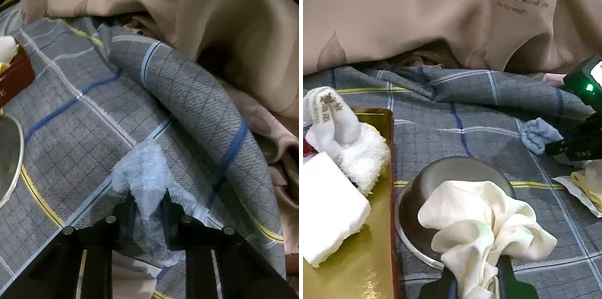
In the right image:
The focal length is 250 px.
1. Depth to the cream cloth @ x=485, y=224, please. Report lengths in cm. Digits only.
11.7
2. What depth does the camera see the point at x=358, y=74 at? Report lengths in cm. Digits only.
38.8
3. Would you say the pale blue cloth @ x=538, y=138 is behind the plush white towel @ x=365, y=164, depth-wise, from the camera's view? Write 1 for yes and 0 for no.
1
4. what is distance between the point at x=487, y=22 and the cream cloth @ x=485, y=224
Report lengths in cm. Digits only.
38.0
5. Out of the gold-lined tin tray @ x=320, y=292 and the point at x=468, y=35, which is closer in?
gold-lined tin tray @ x=320, y=292
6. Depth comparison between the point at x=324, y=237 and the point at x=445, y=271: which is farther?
point at x=324, y=237
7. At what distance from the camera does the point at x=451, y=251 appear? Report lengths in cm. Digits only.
10.2
